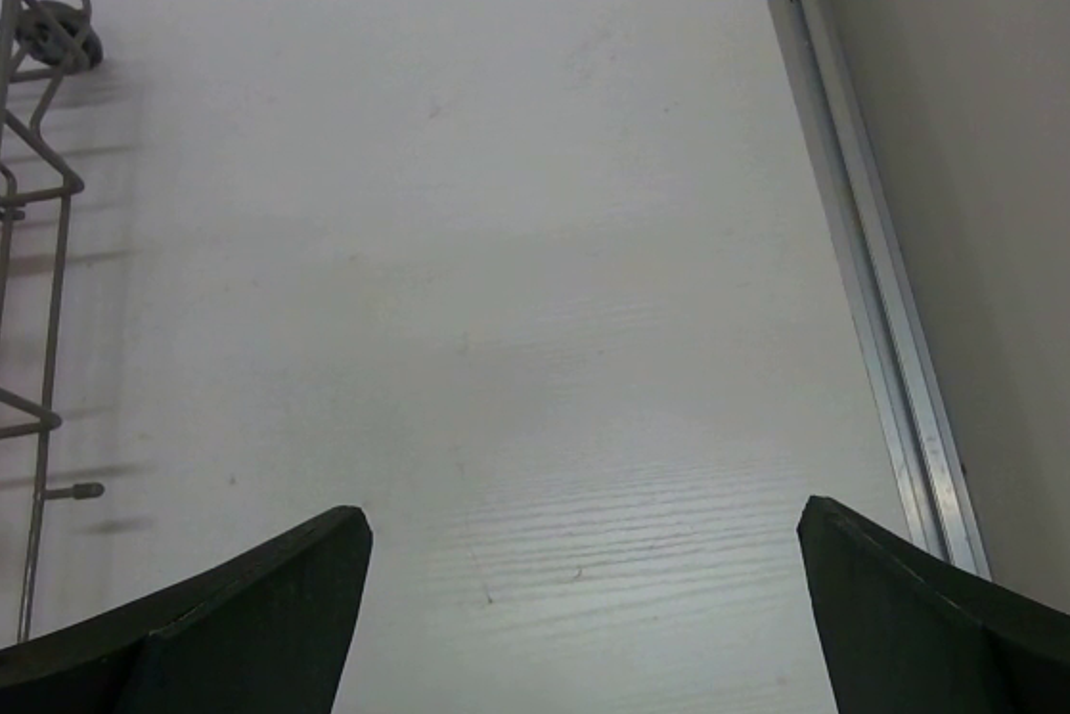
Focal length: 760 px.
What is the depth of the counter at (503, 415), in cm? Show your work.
Actual span ≈ 35.8 cm
Endpoints: (64, 415), (877, 415)
Span in pixels = 877 - 64 = 813 px
Distance = focal length × actual span / span in pixels = 760 × 35.8 / 813 = 33.5 cm
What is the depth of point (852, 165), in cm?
38.5
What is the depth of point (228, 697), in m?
0.094
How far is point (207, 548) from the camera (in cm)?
31.0
